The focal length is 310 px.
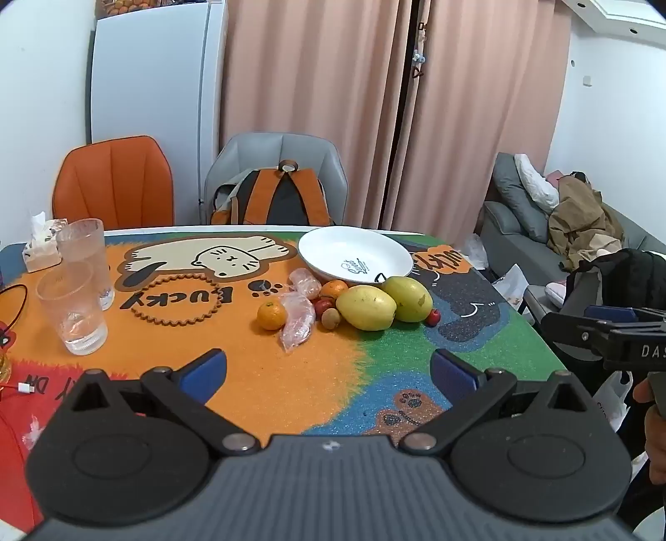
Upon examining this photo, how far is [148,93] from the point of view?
86.4cm

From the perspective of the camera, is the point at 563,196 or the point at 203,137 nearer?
the point at 203,137

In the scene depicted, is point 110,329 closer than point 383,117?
Yes

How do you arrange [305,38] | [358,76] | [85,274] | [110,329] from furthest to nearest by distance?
[358,76] → [305,38] → [110,329] → [85,274]

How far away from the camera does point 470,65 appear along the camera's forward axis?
1.457 meters

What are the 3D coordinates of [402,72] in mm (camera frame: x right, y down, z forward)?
(405, -1139, 1416)

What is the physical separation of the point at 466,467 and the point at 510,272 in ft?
6.602

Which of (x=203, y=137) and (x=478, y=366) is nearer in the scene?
(x=478, y=366)

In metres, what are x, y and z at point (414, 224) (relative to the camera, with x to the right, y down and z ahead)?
(0.568, -0.357, 2.003)

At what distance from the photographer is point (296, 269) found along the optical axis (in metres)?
0.543

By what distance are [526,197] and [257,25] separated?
204.4 cm

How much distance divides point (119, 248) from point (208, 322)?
12.47 inches

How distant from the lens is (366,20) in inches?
48.37

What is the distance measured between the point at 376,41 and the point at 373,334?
5.440ft

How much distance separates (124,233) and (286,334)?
48.5 centimetres

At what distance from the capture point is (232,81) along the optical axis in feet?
4.248

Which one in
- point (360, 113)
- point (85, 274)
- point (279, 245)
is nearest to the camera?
point (85, 274)

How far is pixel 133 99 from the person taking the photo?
85.4 centimetres

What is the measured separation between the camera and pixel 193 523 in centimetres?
3.5

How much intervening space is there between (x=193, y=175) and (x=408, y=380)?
1114mm

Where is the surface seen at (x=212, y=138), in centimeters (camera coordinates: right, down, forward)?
(-45.8, -53.8, 105.6)

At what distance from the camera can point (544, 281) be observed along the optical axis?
4.944ft

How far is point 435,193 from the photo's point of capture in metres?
1.909
